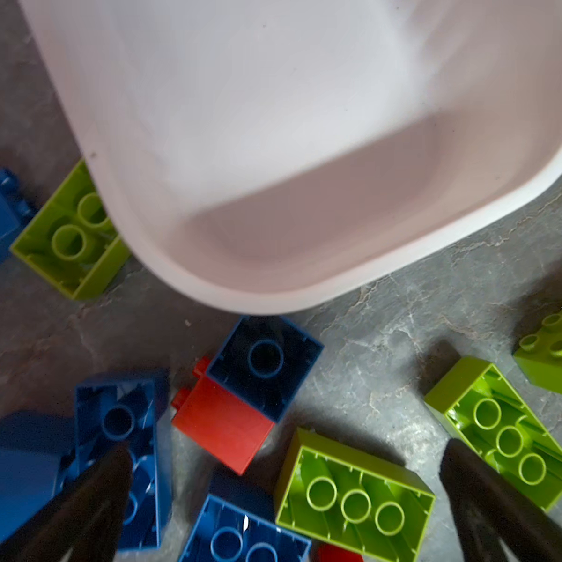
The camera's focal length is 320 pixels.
In a top-to-bottom list of what's in the photo, would the green brick at x=347, y=498 be placed ahead of the solid blue brick at x=266, y=358? no
With y pointing up, when moving the mouse from the solid blue brick at x=266, y=358 to the green brick at x=347, y=498, is the vertical offset positive or negative? negative
